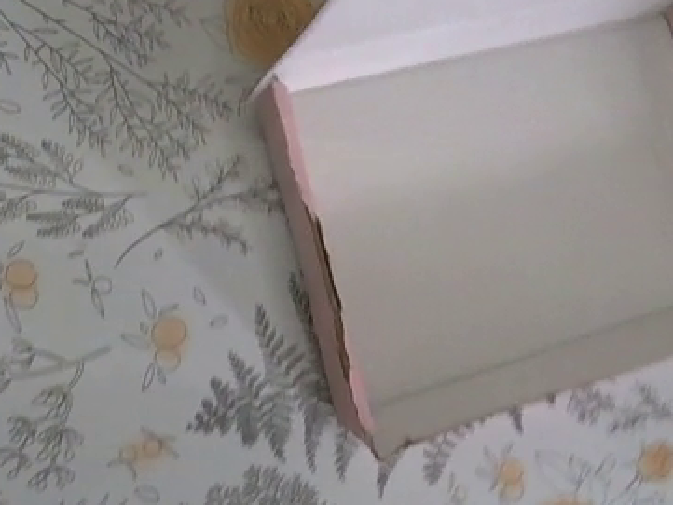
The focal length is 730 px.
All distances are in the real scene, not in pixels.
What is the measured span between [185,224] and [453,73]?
130mm

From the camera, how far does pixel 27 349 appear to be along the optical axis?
253 millimetres

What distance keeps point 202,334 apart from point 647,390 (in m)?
0.20

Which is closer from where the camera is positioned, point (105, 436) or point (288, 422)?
point (105, 436)

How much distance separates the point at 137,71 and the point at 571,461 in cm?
24.3

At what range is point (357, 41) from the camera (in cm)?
25.8

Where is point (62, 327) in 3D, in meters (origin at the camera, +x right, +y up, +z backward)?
(-0.101, -0.027, -0.257)

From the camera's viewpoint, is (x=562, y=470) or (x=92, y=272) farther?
(x=562, y=470)

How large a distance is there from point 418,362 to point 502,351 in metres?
0.04

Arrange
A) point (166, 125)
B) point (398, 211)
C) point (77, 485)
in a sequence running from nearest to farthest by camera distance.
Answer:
point (77, 485) → point (166, 125) → point (398, 211)

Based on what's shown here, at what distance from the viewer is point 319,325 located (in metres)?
0.28

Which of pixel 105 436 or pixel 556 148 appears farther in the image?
pixel 556 148

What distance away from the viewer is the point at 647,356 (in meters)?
0.33

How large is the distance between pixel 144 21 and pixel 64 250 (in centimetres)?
9.3

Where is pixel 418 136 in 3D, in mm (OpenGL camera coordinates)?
(33, 47, -309)

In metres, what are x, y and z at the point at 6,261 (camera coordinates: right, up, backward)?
(-0.119, -0.003, -0.253)

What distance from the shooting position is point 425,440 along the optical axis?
291 mm

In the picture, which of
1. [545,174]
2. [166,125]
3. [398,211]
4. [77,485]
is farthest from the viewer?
[545,174]

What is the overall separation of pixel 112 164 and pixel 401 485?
6.72 inches

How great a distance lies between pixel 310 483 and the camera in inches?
11.10

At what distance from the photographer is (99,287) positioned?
263 millimetres

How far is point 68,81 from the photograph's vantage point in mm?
265

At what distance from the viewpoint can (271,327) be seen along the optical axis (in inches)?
11.11
